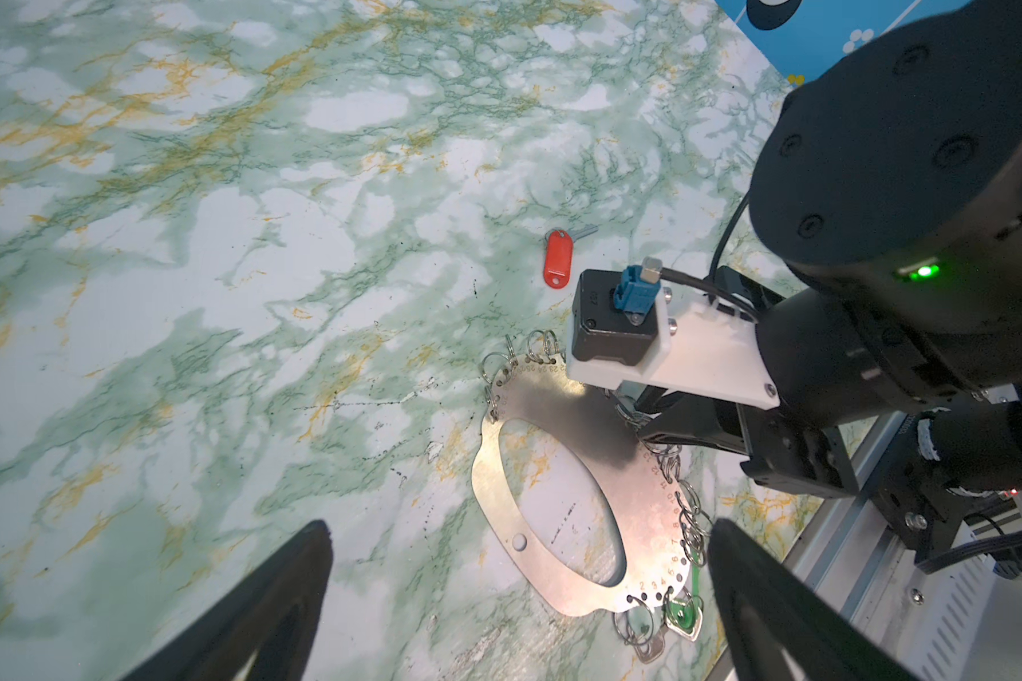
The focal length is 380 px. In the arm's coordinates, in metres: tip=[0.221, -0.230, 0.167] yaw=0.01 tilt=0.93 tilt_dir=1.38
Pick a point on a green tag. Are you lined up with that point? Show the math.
Green tag: at (681, 613)
Spot straight below the gripper: (445, 523)
Gap right in the image: about 0.154 m
Gap up in the image: about -0.051 m
Image right, in the arm's axes = (cos(yaw), sin(yaw)) = (cos(0.01), sin(0.01)) = (1.000, 0.010)
Image up, in the arm's axes = (-sin(yaw), cos(yaw)) = (-0.010, 1.000)
Move = gap right * image right + gap up * image up = 0.154 * (1.000, 0.010) + (-0.051) * (-0.010, 1.000) = (0.155, -0.049) m
Goal = tip + move = (0.221, -0.230) + (0.155, -0.049) = (0.376, -0.279) m
Distance to move = sqrt(0.155^2 + (-0.049)^2) = 0.163 m
Lined up (within 0.02 m)? 0.163 >= 0.02, so no
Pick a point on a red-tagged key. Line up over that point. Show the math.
Red-tagged key: at (558, 258)
Spot straight below the gripper: (445, 523)
Gap right in the image: about 0.077 m
Gap up in the image: about 0.179 m
Image right, in the arm's axes = (cos(yaw), sin(yaw)) = (cos(0.01), sin(0.01)) = (1.000, 0.010)
Image up, in the arm's axes = (-sin(yaw), cos(yaw)) = (-0.010, 1.000)
Move = gap right * image right + gap up * image up = 0.077 * (1.000, 0.010) + 0.179 * (-0.010, 1.000) = (0.075, 0.180) m
Goal = tip + move = (0.221, -0.230) + (0.075, 0.180) = (0.296, -0.050) m
Distance to move = sqrt(0.075^2 + 0.180^2) = 0.195 m
Lined up to begin with (within 0.02 m)? 0.195 >= 0.02, so no
